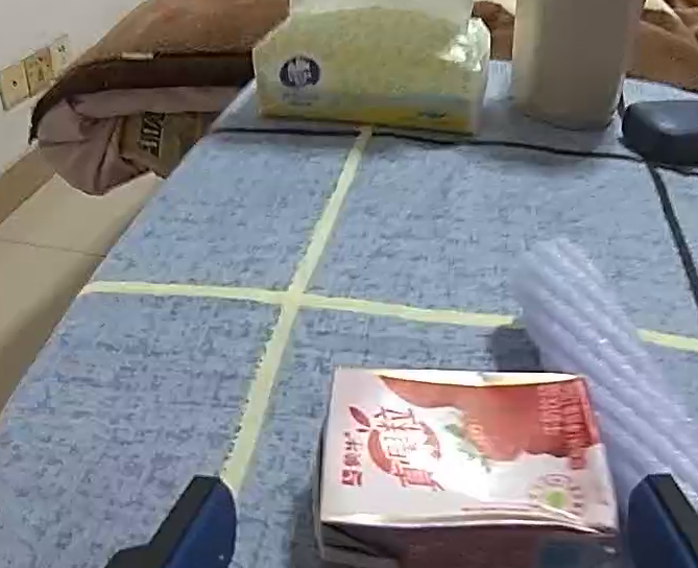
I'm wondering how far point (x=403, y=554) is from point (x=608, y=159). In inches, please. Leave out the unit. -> 11.1
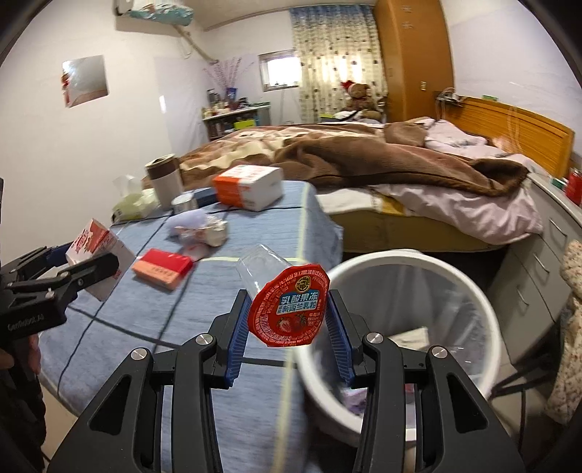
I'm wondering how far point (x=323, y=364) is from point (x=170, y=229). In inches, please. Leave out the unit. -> 14.4
